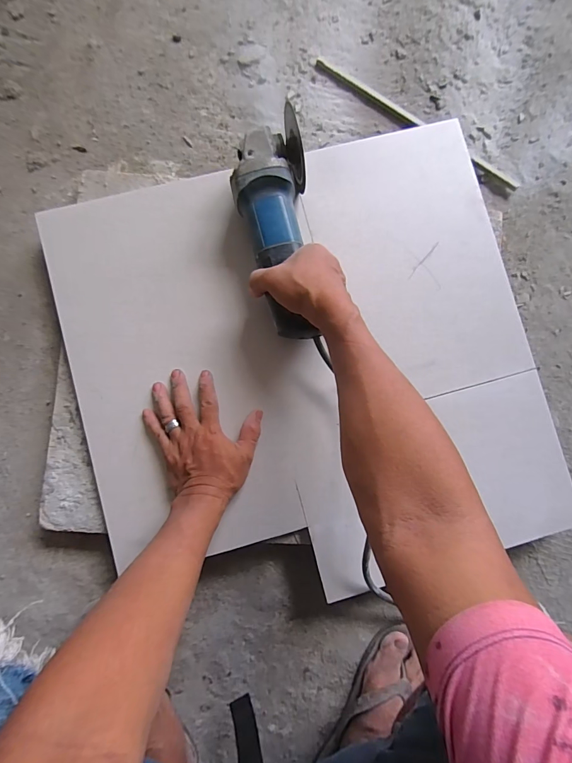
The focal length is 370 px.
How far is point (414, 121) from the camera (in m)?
0.547
